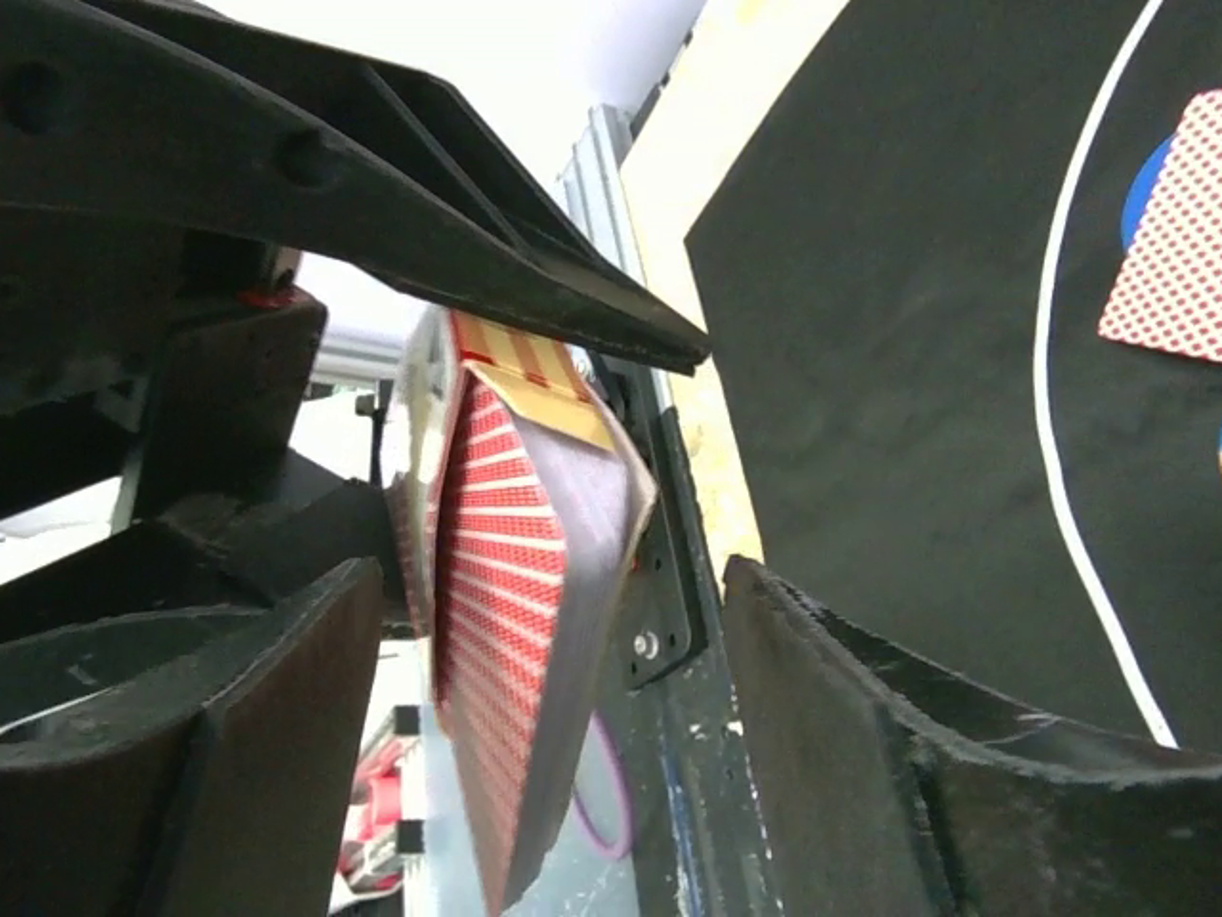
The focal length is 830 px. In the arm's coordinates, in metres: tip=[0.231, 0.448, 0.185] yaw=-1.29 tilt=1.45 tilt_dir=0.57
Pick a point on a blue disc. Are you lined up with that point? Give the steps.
Blue disc: pixel (1150, 170)
Where the gripper would land if it went straight down: (544, 616)
Error right in the image ≈ 0.049 m
Error up in the image ≈ 0.125 m
Image right, in the arm's axes = (cos(yaw), sin(yaw)) = (cos(-1.29), sin(-1.29)) = (0.277, -0.961)
Image up, in the arm's axes = (-sin(yaw), cos(yaw)) = (0.961, 0.277)
Move = error right × image right + error up × image up = 0.049 × (0.277, -0.961) + 0.125 × (0.961, 0.277) = (0.134, -0.012) m
New position = tip + move = (0.231, 0.448) + (0.134, -0.012) = (0.365, 0.436) m
Distance to move = √(0.134² + (-0.012)²) = 0.135 m
Lined up (within 0.02 m)? 0.135 ≥ 0.02, so no
